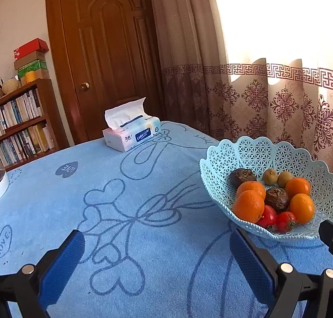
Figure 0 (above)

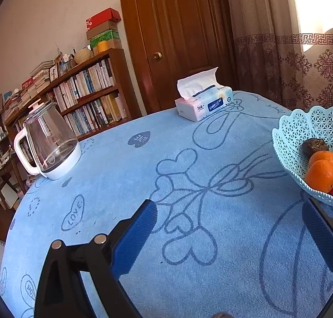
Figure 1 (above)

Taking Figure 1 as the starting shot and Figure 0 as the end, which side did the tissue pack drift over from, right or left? right
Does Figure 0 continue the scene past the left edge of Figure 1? no
